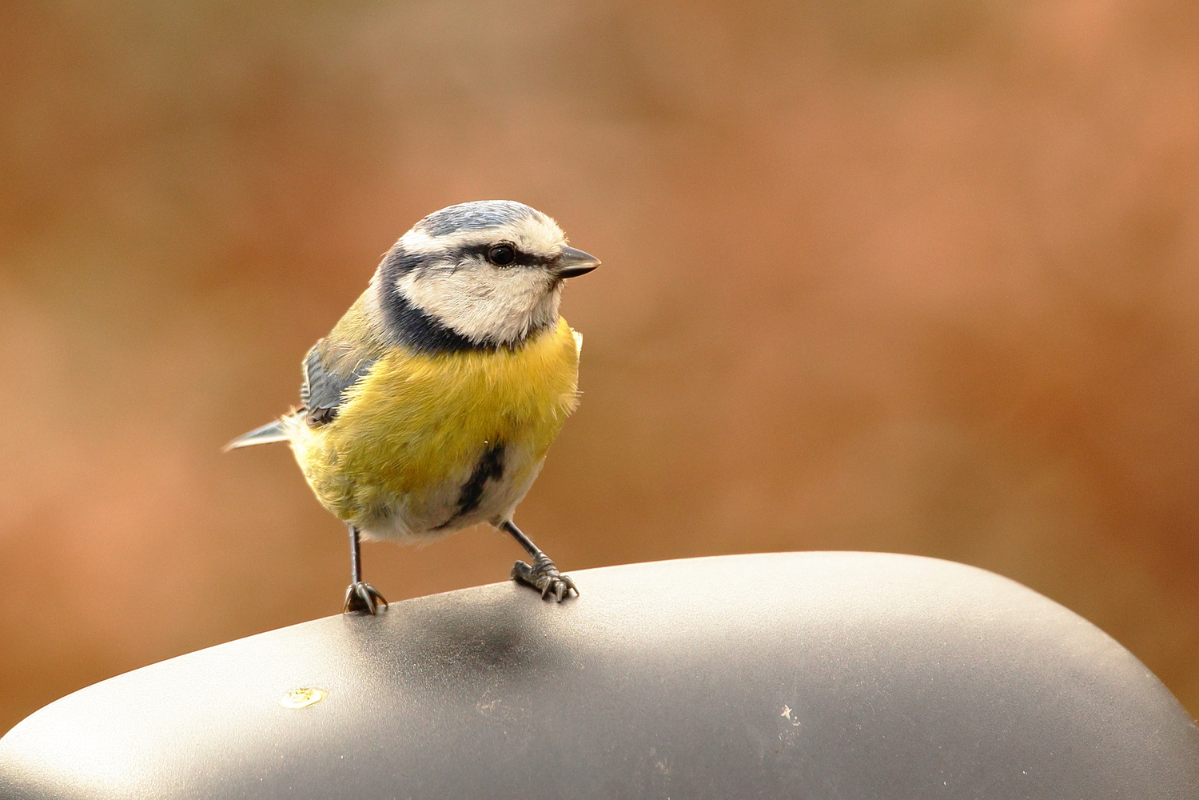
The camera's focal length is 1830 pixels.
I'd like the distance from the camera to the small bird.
Roughly 277 mm
